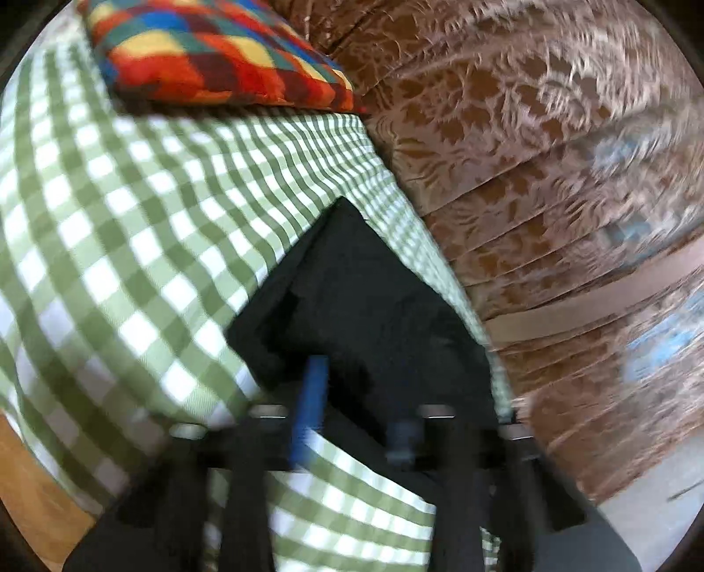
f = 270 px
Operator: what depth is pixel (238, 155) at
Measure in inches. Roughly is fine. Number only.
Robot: 8
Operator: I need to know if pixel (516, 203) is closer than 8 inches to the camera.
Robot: No.
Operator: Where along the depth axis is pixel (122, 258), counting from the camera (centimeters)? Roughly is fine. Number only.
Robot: 10
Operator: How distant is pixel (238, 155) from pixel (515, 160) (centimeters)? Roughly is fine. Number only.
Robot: 42
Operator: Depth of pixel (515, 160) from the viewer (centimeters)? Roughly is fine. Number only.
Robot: 36
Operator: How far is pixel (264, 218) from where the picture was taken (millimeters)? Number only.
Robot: 208
